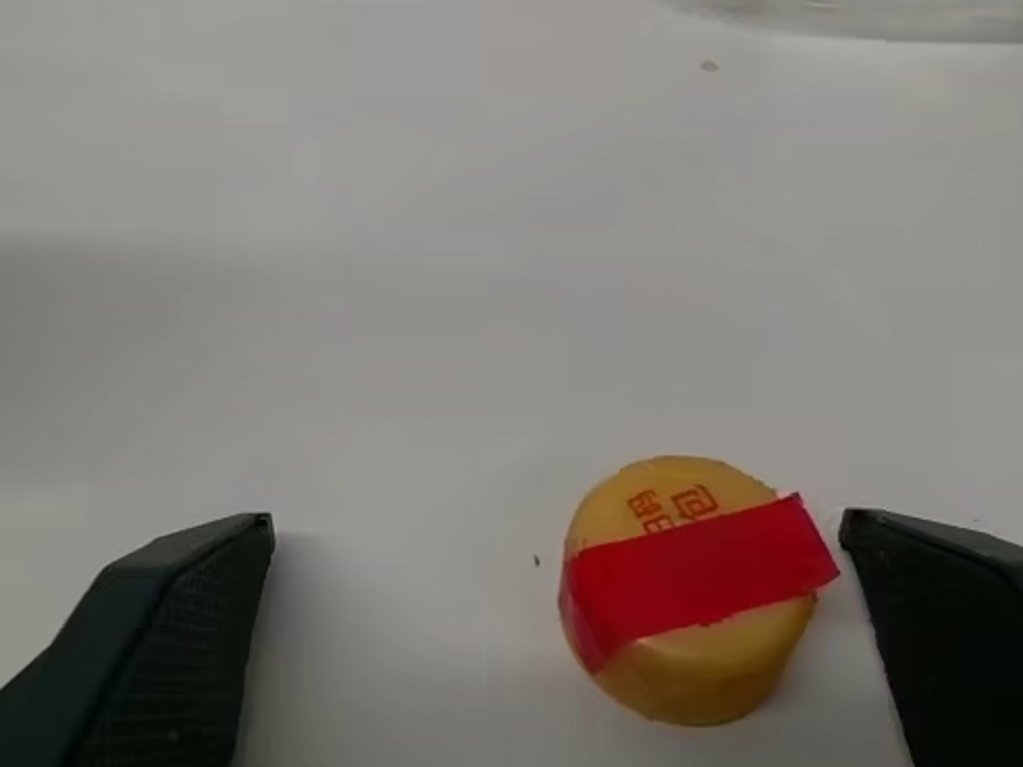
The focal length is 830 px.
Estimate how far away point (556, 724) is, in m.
0.10
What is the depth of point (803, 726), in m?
0.10
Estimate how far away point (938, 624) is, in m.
0.08
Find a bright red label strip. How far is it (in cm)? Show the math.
Pixel: (705, 570)
Edges: (564, 619), (816, 528)
Apparent size = √((816 - 564)² + (619 - 528)²) = 268 px
Actual size ≈ 3.0 cm
Depth = focal length · actual size / apparent size = 830 · 3.0 / 268 = 9.3 cm
